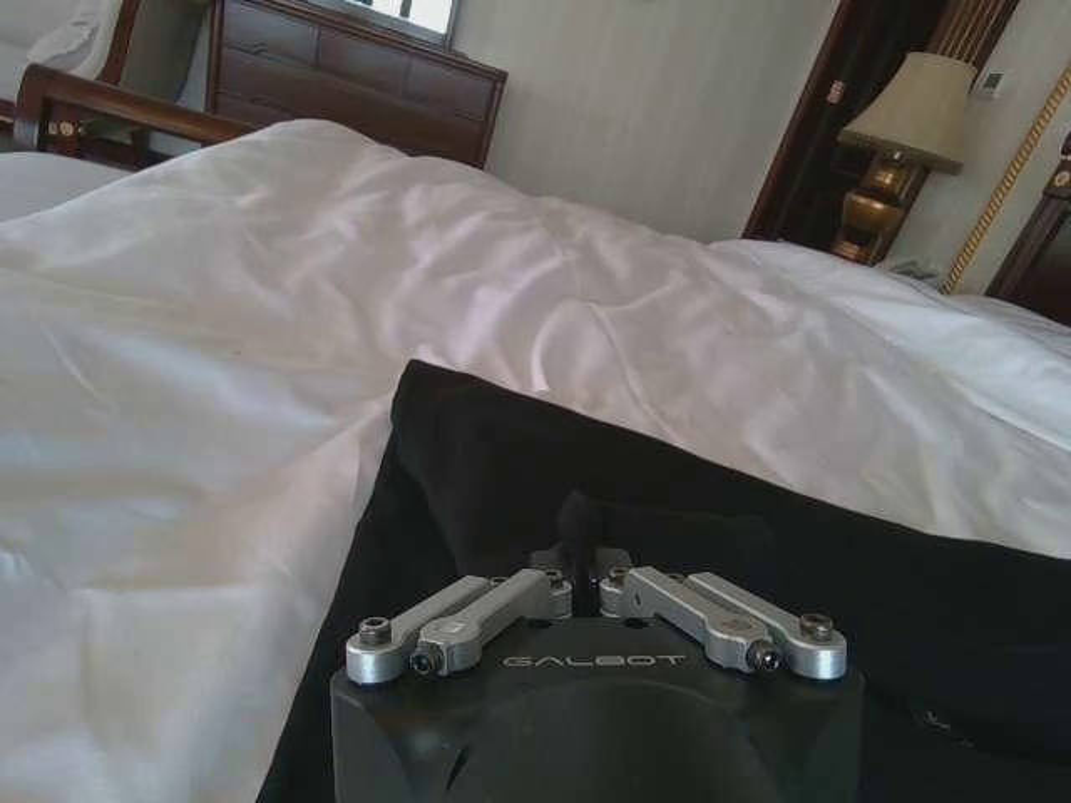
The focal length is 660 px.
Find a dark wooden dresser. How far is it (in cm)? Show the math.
Location: (288, 59)
Opposite edges: (211, 49), (497, 103)
Span in pixels = sqrt((497 - 211)**2 + (103 - 49)**2) = 291 px
Real span ~ 113.2 cm
Depth = focal length * real span / span in pixels = 660 * 113.2 / 291 = 256.7 cm
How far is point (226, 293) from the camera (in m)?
0.45
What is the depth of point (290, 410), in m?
0.35
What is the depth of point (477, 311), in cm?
59.0
